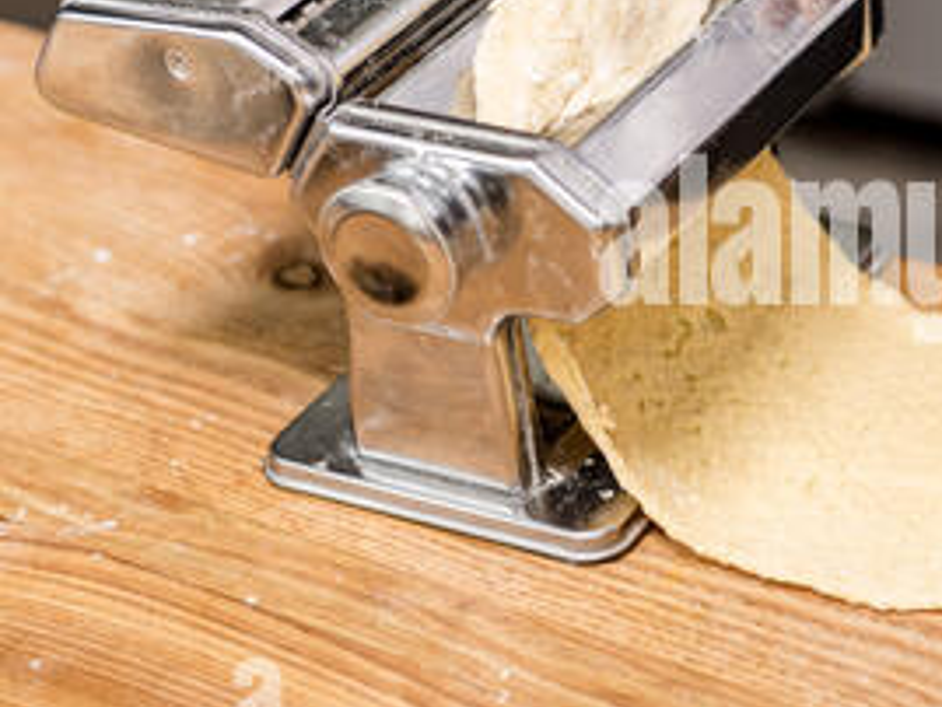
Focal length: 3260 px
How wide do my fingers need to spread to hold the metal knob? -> 4.3 cm
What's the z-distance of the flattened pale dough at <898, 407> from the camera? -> 96.5 cm
